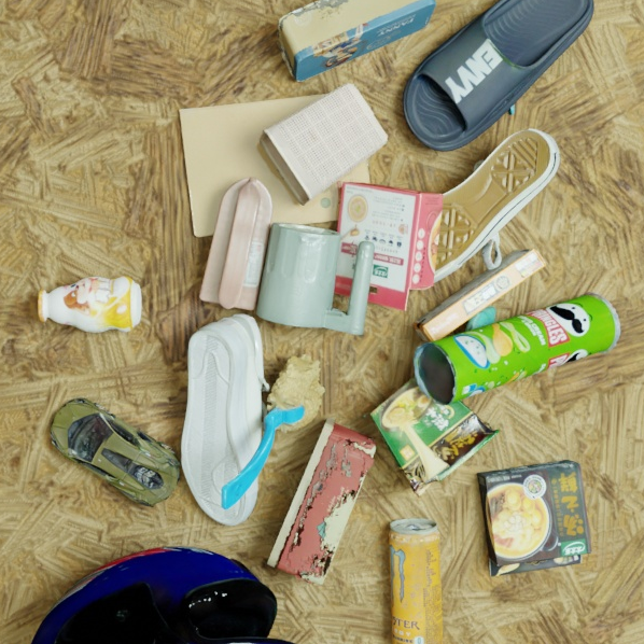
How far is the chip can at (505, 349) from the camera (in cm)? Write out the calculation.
Edges: (416, 379), (618, 318)
Actual span across the view ≈ 23.1 cm
Span in the image = √((618 − 416)² + (379 − 318)²) = 211 px
Focal length ≈ 990 px
Depth = focal length × actual span / span in the image = 990 × 23.1 / 211 = 108.4 cm
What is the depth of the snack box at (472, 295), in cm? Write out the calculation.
Edges: (422, 336), (539, 252)
Actual span across the view ≈ 16.3 cm
Span in the image = √((539 − 422)² + (336 − 252)²) = 144 px
Depth = focal length × actual span / span in the image = 990 × 16.3 / 144 = 112.1 cm
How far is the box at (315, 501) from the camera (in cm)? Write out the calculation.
Edges: (353, 430), (293, 574)
Actual span across the view ≈ 17.4 cm
Span in the image = √((353 − 293)² + (574 − 430)²) = 156 px
Depth = focal length × actual span / span in the image = 990 × 17.4 / 156 = 110.4 cm
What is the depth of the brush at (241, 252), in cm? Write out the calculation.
Edges: (252, 178), (226, 309)
Actual span across the view ≈ 14.7 cm
Span in the image = √((252 − 226)² + (309 − 178)²) = 134 px
Depth = focal length × actual span / span in the image = 990 × 14.7 / 134 = 108.6 cm
